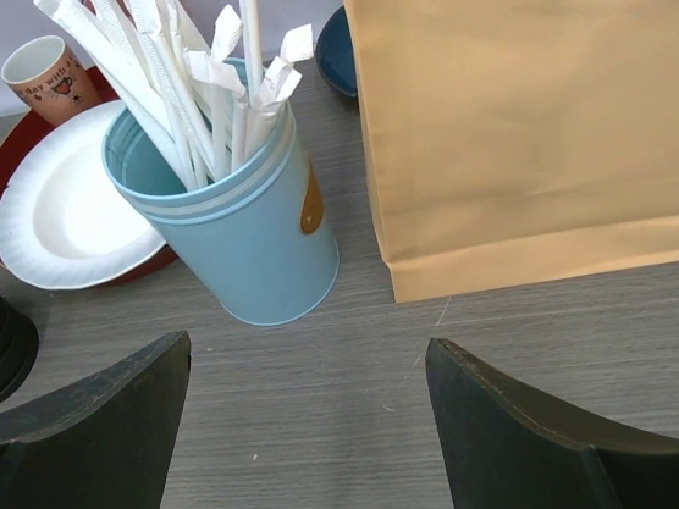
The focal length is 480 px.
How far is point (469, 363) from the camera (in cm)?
11.6
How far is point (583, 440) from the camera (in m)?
0.07
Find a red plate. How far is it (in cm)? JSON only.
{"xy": [26, 134], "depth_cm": 52.5}
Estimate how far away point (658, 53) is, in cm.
17.2
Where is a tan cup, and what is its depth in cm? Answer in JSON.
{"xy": [45, 73], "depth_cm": 43.1}
